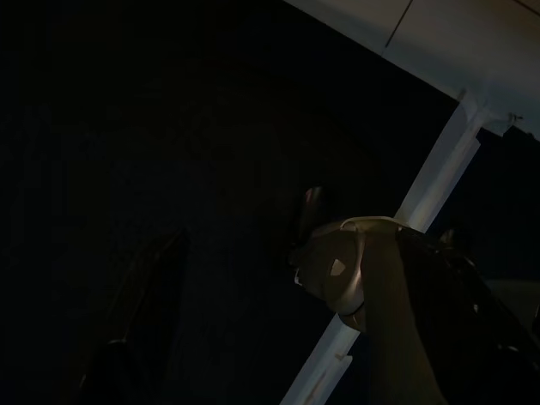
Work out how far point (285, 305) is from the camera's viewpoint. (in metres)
It's 0.687 m away.

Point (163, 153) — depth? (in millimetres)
Its depth is about 633 mm.

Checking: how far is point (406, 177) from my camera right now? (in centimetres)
Approximately 64.8 cm.

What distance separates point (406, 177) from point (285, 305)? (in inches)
It's about 13.3 in.

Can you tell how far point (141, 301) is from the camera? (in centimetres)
Depth: 7.3 cm.

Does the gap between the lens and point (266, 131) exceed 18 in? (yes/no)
yes

